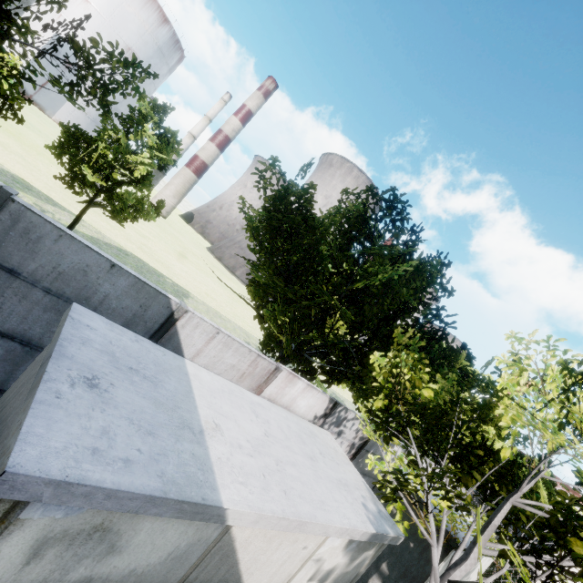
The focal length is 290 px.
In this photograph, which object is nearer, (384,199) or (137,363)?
(137,363)

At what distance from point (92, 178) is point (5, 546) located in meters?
12.9

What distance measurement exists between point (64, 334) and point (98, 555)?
182cm

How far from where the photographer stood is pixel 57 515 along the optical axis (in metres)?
1.88

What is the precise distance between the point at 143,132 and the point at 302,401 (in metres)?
11.8

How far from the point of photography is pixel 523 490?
5590 mm

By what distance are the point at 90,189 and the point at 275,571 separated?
47.1 ft

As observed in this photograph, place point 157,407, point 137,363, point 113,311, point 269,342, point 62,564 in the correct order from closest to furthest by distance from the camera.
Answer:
point 62,564
point 157,407
point 137,363
point 113,311
point 269,342

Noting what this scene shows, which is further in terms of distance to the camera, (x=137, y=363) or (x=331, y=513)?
(x=331, y=513)

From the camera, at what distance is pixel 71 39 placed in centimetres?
705

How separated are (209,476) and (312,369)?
6603 millimetres

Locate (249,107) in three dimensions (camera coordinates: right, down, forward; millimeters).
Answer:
(-9141, -39808, 62906)

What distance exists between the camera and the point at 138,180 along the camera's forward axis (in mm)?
11719

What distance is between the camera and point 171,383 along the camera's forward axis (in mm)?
3463

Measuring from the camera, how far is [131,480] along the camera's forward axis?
6.68 feet

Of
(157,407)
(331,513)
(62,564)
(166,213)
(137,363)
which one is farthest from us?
(166,213)

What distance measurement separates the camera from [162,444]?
254cm

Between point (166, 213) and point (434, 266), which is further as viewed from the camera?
point (166, 213)

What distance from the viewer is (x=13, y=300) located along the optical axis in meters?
4.35

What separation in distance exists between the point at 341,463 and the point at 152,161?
12.6m

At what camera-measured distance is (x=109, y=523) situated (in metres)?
2.09

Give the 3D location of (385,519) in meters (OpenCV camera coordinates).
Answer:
(1.55, 3.74, 4.78)

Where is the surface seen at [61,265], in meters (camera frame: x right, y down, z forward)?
(-3.49, -0.39, 4.43)
